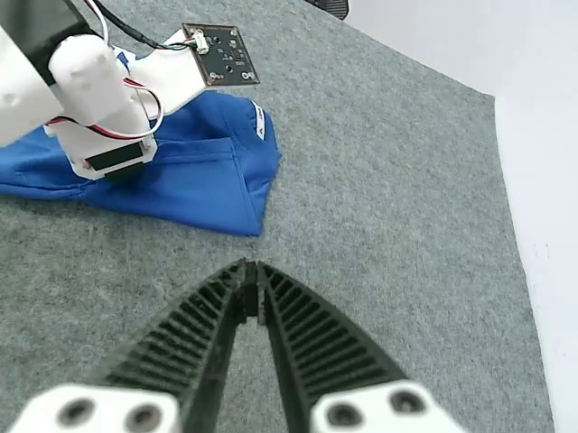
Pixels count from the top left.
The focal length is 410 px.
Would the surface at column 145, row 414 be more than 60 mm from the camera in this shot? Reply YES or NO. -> YES
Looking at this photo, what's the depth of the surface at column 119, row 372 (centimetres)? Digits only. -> 8.4
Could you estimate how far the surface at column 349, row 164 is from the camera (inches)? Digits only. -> 16.8
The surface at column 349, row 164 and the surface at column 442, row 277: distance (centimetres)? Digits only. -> 14.6
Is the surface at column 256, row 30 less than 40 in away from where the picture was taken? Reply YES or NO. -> YES
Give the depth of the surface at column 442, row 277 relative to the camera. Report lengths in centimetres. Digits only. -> 40.8
